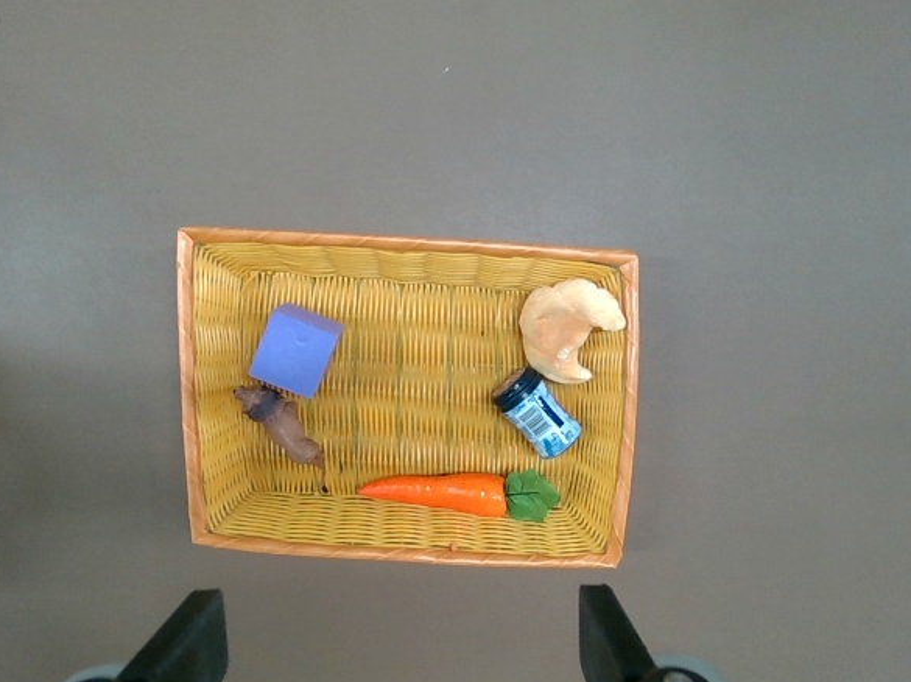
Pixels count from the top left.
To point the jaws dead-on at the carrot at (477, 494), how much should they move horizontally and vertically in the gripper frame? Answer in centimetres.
Right: 4.6 cm, then down: 9.7 cm.
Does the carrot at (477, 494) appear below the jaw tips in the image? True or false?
False.
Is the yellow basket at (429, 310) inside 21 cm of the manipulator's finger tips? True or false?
False.
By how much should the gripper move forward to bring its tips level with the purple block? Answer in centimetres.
36.3 cm.
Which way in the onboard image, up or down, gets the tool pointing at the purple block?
Up.
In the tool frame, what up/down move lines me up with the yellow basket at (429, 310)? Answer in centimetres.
Up: 7.4 cm.
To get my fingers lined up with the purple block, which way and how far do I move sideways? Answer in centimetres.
Left: 10.8 cm.
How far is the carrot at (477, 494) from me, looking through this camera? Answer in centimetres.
56.7 cm.
